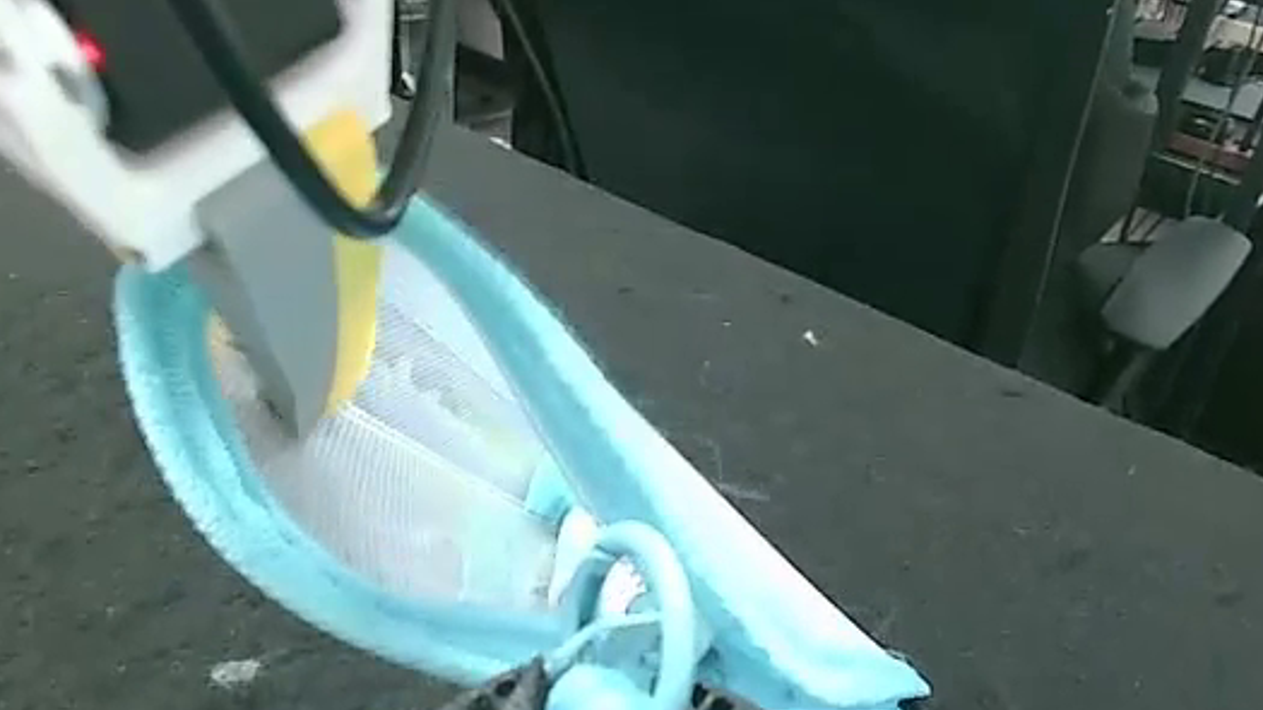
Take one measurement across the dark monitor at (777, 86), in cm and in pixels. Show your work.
Real size ≈ 36.7 cm
Endpoints: (523, 18), (1071, 165)
Size in pixels = √((1071 − 523)² + (165 − 18)²) = 567 px
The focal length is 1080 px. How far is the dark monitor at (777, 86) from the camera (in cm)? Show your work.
Depth = focal length × real size ÷ size in pixels = 1080 × 36.7 ÷ 567 = 69.9 cm
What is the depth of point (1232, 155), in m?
1.056
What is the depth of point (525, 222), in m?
0.514
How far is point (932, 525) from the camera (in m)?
0.373
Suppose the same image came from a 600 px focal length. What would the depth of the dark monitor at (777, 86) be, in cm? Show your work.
Depth = focal length × real size ÷ size in pixels = 600 × 36.7 ÷ 567 = 38.8 cm
